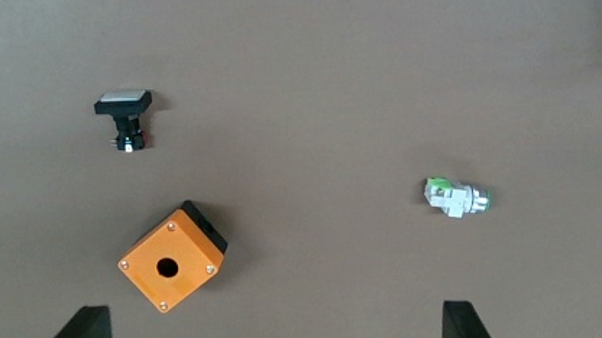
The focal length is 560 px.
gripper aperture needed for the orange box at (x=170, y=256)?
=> 0.094 m
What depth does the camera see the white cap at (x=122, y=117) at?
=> 0.572 m
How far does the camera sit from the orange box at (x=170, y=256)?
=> 0.557 m
